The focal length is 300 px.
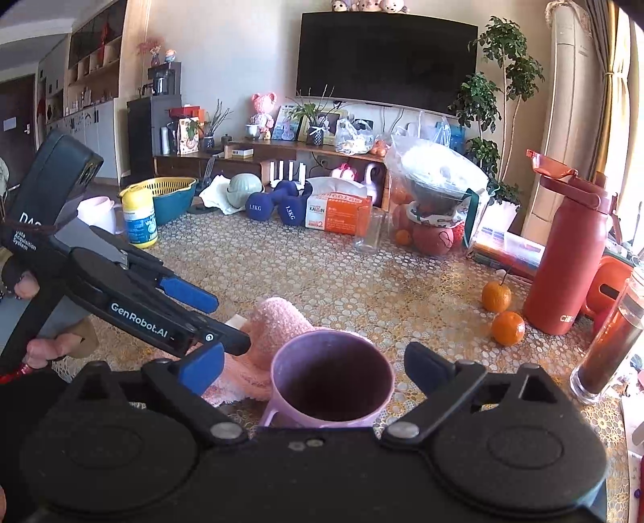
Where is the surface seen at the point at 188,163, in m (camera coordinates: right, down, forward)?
(-1.040, -0.903, 2.179)

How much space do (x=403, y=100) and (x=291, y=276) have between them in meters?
1.696

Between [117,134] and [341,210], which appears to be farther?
[117,134]

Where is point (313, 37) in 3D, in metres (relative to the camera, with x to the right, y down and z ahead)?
(-0.013, -1.630, 1.594)

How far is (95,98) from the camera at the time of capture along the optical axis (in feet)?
7.901

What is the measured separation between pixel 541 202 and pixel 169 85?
10.114ft

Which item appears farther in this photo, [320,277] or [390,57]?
[390,57]

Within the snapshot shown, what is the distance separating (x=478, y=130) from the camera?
148.7 cm

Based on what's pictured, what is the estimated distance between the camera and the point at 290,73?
184.8 centimetres

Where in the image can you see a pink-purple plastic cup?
(332,378)

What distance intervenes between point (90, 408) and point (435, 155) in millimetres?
568

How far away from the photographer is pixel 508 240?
0.558 metres

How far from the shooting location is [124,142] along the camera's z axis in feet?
8.255

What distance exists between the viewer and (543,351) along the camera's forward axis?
0.333m

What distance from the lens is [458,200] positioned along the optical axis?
49.8 cm

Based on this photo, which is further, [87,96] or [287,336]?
[87,96]

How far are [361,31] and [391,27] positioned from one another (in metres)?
0.204

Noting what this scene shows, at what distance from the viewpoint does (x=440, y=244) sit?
53.7cm

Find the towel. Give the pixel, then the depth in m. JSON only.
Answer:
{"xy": [278, 318], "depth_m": 0.265}
